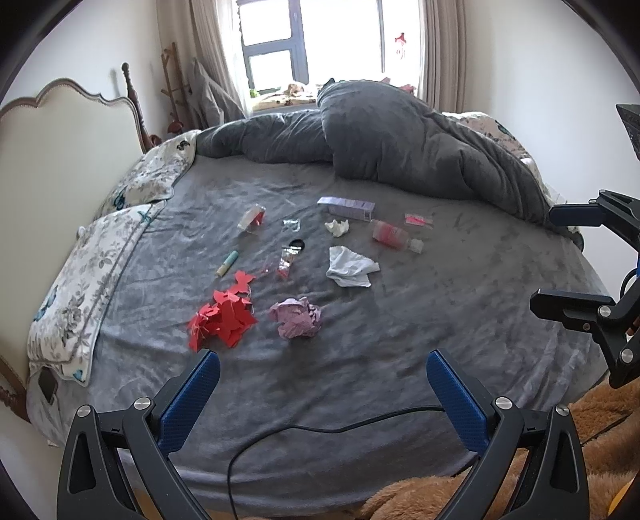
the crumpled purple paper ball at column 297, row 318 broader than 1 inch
yes
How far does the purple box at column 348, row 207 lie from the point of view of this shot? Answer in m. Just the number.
0.574
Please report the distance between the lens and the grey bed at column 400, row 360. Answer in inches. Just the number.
13.3
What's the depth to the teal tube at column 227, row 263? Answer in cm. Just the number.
50.2
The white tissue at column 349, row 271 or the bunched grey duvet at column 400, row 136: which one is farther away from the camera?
bunched grey duvet
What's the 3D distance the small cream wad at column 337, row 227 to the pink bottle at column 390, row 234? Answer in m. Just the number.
0.122
